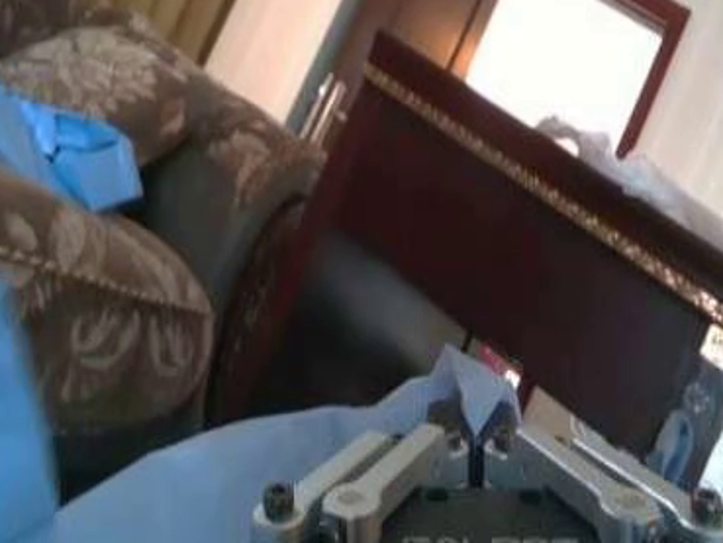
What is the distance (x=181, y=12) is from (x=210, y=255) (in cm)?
232.8

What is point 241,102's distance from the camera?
1.567 meters

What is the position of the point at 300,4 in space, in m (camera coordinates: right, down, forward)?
(-0.262, -0.877, 2.788)

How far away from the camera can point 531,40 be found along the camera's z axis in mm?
3202

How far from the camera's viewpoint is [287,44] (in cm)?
281.2

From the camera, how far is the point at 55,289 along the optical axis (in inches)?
34.36

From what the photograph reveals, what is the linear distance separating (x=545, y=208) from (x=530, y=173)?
32mm

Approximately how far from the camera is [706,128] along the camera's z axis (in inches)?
111.50

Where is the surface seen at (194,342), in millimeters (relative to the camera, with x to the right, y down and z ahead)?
(-293, 92, 1193)

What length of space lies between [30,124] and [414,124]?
0.740 m

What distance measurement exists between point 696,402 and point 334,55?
236.2 centimetres

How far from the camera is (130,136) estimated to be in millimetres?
1243

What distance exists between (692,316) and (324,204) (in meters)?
0.398

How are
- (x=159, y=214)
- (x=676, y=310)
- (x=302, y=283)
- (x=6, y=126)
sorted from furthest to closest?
(x=159, y=214), (x=6, y=126), (x=302, y=283), (x=676, y=310)

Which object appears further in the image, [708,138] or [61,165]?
[708,138]

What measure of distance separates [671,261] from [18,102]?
103.4cm

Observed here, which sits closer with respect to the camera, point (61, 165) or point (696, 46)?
point (61, 165)

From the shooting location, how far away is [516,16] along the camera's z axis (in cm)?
325.0

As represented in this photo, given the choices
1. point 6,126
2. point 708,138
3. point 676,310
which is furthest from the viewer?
point 708,138

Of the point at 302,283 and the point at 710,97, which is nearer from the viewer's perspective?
the point at 302,283

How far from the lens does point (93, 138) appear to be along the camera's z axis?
1.145m

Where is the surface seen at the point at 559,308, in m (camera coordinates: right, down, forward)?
(0.201, 0.028, 0.634)

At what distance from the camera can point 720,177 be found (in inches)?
109.56
